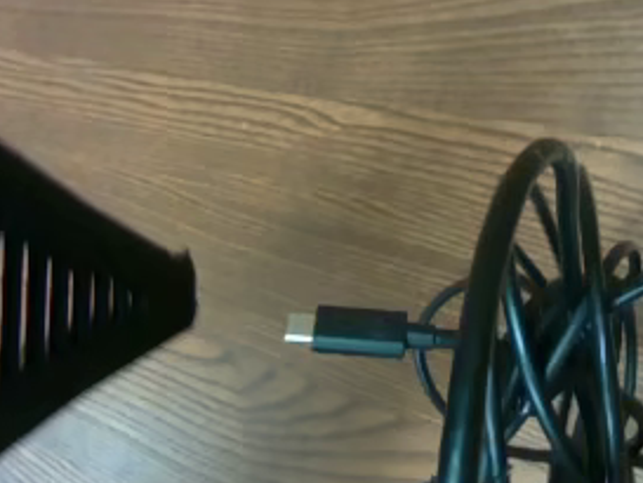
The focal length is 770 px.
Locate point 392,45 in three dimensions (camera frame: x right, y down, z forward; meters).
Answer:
(0.041, -0.110, 0.432)

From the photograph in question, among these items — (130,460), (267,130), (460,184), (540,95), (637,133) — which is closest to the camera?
(637,133)

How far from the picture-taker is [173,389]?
1.706 ft

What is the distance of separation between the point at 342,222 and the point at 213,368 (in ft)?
0.44

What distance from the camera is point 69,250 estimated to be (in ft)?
0.49

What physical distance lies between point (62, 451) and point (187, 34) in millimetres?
309

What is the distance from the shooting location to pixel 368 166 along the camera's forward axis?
435mm

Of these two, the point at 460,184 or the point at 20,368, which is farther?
the point at 460,184

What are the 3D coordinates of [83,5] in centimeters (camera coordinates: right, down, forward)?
(-17.3, -17.6, 61.5)

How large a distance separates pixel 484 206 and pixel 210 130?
20.8cm

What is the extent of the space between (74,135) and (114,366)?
1.572 ft

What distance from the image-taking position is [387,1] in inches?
17.19

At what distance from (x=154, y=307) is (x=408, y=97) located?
0.923ft

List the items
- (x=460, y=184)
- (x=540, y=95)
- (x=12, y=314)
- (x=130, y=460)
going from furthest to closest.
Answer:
(x=130, y=460) → (x=460, y=184) → (x=540, y=95) → (x=12, y=314)

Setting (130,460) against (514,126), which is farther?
(130,460)

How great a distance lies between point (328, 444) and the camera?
0.44 meters

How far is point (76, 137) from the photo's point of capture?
1.987ft

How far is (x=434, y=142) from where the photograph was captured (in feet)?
1.34

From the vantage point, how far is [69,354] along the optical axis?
151mm

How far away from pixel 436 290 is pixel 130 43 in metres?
0.31

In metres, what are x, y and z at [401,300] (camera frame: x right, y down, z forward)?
(0.045, 0.032, 0.414)

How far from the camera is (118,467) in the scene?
0.55 metres

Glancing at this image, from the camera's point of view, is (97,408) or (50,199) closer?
(50,199)
